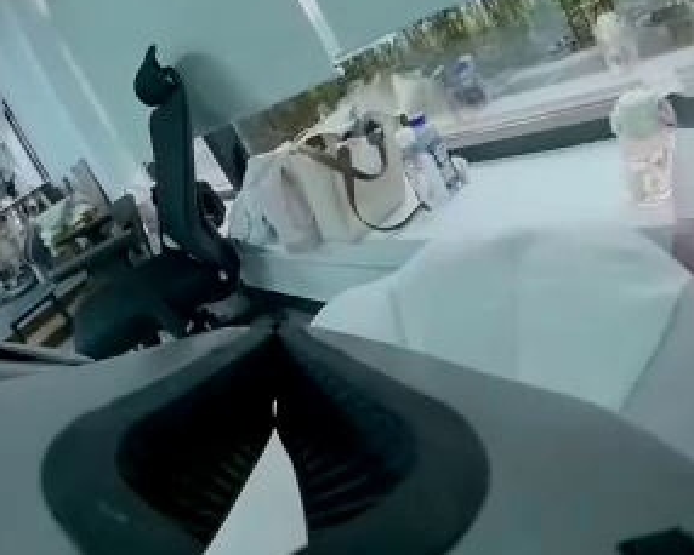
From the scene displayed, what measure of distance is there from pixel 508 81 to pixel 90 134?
7.199 ft

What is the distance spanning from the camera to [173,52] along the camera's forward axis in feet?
3.455

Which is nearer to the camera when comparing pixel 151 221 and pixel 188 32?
pixel 188 32

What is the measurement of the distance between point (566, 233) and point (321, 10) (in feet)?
2.301

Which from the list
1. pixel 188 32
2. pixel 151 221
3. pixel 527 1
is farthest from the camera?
pixel 151 221

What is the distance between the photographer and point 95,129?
174.6cm

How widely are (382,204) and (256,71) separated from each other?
0.562 m

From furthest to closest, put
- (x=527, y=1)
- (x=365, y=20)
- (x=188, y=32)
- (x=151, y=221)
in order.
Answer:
(x=151, y=221), (x=188, y=32), (x=527, y=1), (x=365, y=20)

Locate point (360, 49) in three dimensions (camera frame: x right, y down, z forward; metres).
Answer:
(0.049, -0.522, 0.747)

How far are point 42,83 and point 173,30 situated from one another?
141.3cm

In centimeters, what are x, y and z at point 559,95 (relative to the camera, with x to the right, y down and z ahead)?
(58.1, -43.1, 84.3)

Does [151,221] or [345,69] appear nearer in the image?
[345,69]

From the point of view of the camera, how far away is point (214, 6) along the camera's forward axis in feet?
2.695

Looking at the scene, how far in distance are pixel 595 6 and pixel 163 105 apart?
1.390 metres

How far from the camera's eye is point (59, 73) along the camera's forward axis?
4.920 ft

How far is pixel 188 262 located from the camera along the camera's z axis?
117.6cm

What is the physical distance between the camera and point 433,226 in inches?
32.24

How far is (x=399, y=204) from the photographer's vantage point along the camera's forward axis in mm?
894

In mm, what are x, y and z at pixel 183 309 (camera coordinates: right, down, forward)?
(-487, 116, 1076)

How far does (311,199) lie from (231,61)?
1.784 ft

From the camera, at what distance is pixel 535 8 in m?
0.778

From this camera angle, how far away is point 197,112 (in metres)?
1.234

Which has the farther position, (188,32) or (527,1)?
(188,32)
